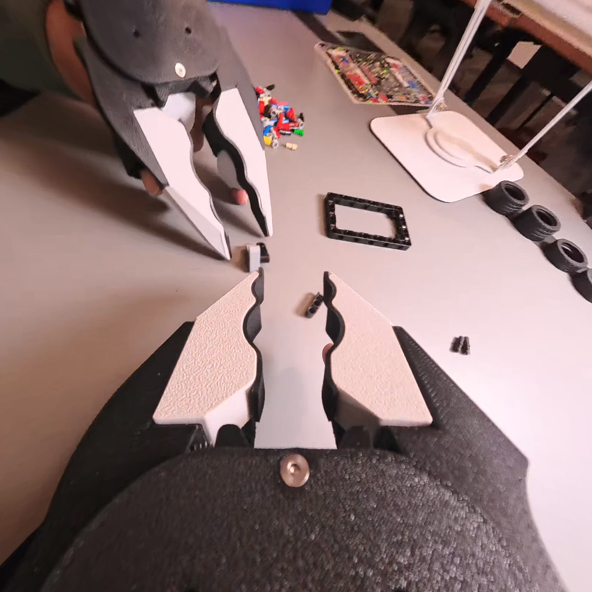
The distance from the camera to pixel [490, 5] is 1100mm.
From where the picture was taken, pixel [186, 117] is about 180mm away.
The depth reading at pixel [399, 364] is 77mm.
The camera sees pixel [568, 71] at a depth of 1052mm.
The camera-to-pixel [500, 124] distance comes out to 1567mm.
